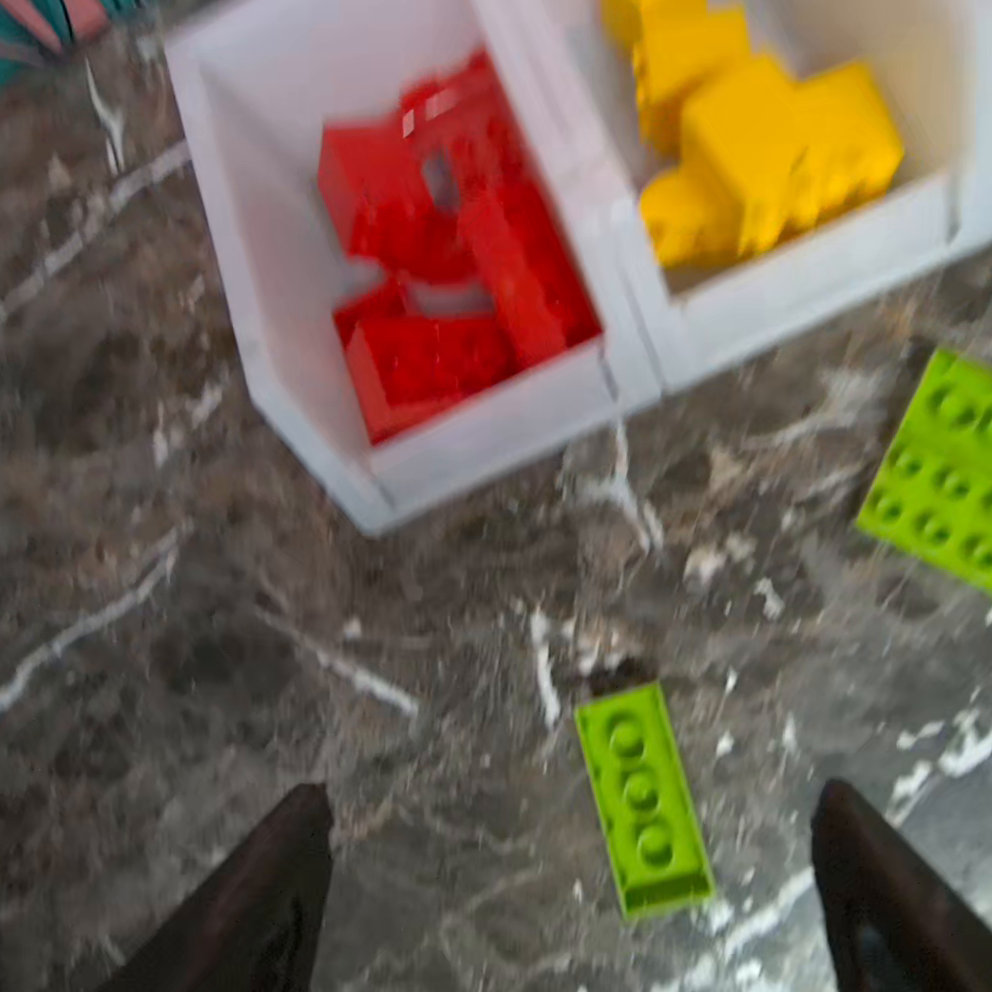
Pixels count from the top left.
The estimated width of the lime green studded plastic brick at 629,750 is 3.2 cm.
